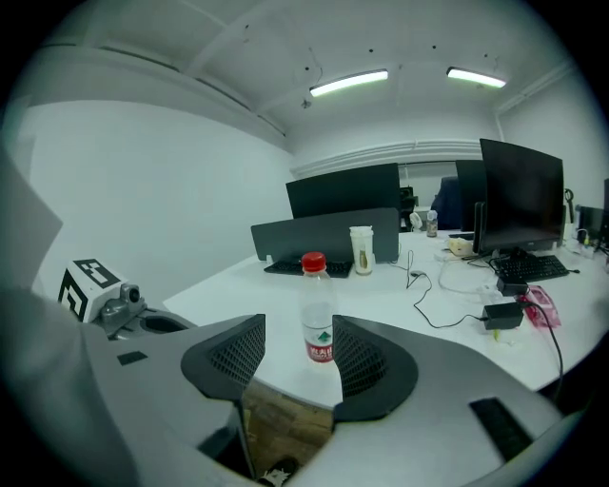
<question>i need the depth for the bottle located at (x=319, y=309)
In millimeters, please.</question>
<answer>About 180 millimeters</answer>
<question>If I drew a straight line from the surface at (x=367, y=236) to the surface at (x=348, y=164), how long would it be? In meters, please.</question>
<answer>About 2.895 meters</answer>
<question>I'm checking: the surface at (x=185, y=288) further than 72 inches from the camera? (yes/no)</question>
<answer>No</answer>
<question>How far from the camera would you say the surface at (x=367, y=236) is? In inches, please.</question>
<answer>About 19.9 inches</answer>
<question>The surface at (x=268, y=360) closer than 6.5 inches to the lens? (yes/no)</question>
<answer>No</answer>
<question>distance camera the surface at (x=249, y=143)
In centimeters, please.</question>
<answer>About 202.2 centimeters</answer>
